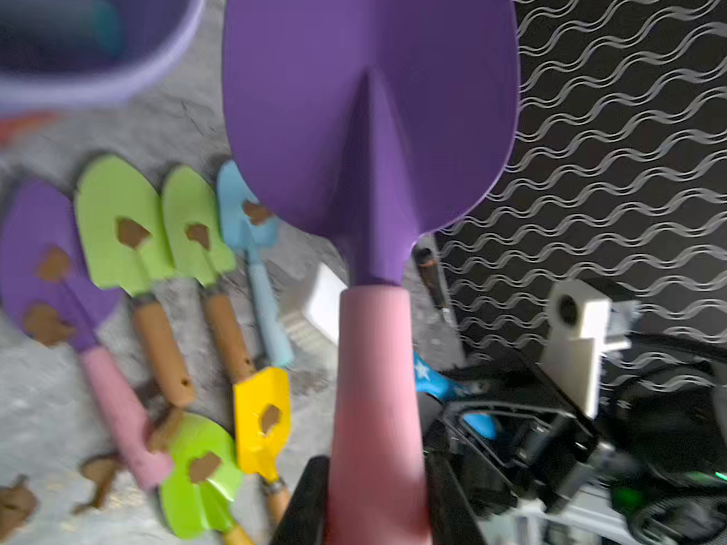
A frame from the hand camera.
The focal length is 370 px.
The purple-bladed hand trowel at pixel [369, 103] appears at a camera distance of 94mm.
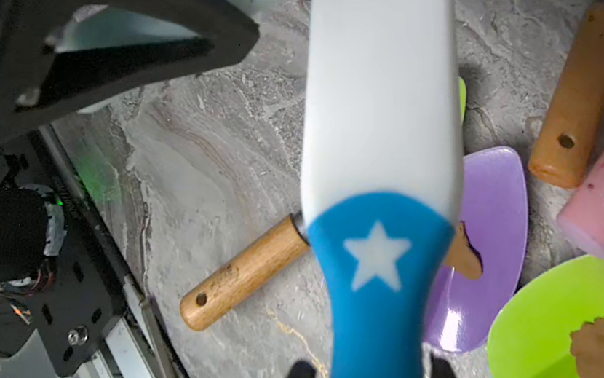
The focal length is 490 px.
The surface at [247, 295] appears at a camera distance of 299mm.
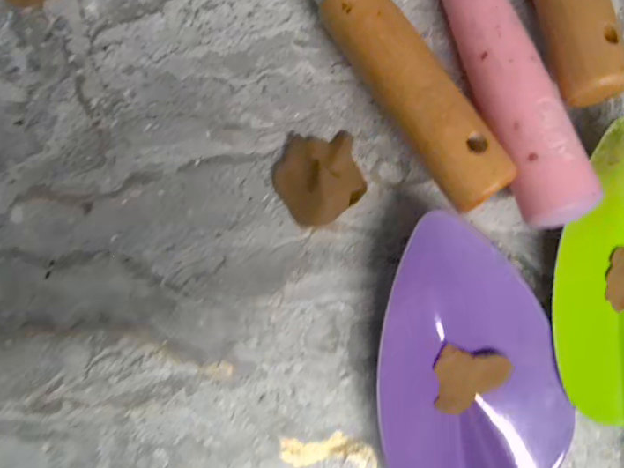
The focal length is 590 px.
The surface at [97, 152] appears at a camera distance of 193mm.
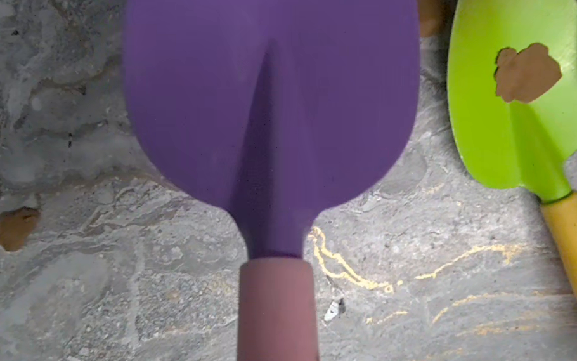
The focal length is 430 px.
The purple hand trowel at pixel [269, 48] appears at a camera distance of 109mm.
